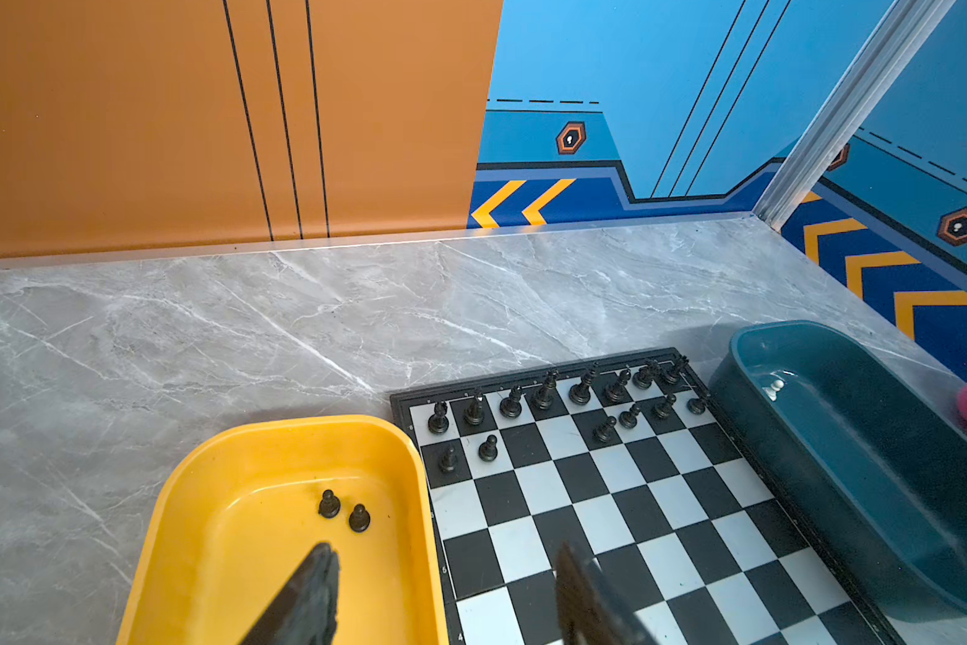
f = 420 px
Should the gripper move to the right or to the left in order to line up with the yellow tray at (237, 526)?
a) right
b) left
b) left
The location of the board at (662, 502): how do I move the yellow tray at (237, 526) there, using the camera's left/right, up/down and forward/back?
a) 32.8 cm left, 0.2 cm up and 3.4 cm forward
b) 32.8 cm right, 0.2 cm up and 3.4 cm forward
b) 32.8 cm right, 0.2 cm up and 3.4 cm forward
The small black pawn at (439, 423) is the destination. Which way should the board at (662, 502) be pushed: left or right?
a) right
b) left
b) left
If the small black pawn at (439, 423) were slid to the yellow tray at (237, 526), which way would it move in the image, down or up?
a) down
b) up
a) down
